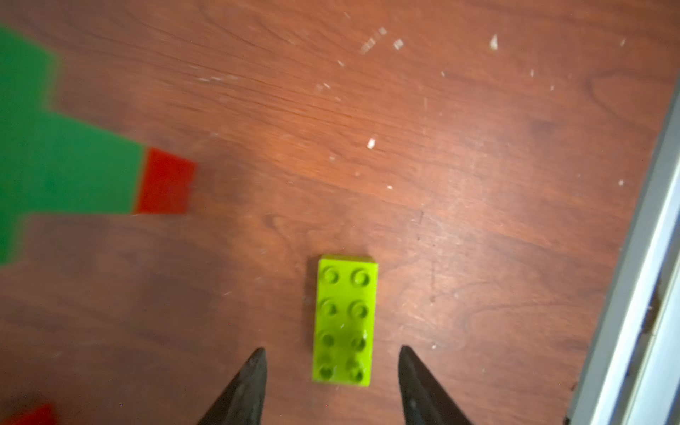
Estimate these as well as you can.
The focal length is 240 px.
- hand move to the green square at 348,275: 0.7 cm right, 0.6 cm up, 3.7 cm forward
